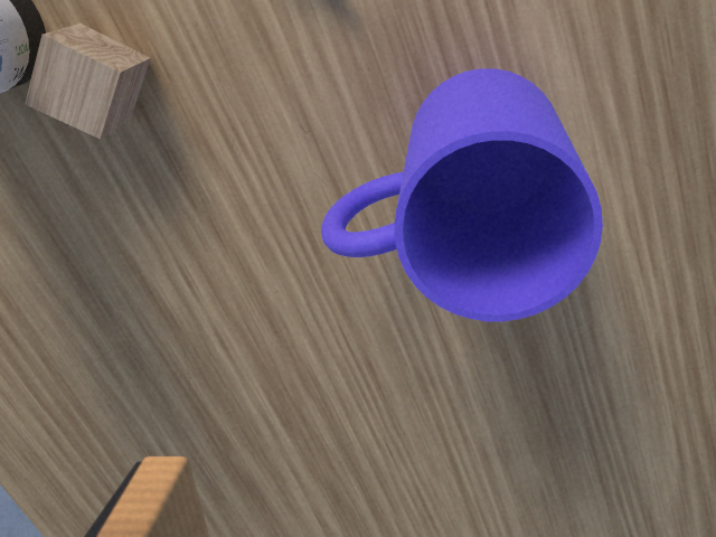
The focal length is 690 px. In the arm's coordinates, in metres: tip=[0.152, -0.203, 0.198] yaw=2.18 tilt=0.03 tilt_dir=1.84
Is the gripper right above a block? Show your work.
Block: pixel (86, 79)
Going straight down, the gripper lands at: (463, 130)
Error right in the image ≈ -0.157 m
Error up in the image ≈ 0.035 m
Image right, in the arm's axes = (cos(yaw), sin(yaw)) = (cos(2.18), sin(2.18)) = (-0.572, 0.820)
Image up, in the arm's axes = (-sin(yaw), cos(yaw)) = (-0.820, -0.572)
Move = error right × image right + error up × image up = -0.157 × (-0.572, 0.820) + 0.035 × (-0.820, -0.572) = (0.061, -0.149) m
Goal = tip + move = (0.152, -0.203) + (0.061, -0.149) = (0.213, -0.352) m
Length of the move = √(0.061² + (-0.149)²) = 0.161 m
Lined up (within 0.02 m)? 0.161 ≥ 0.02, so no
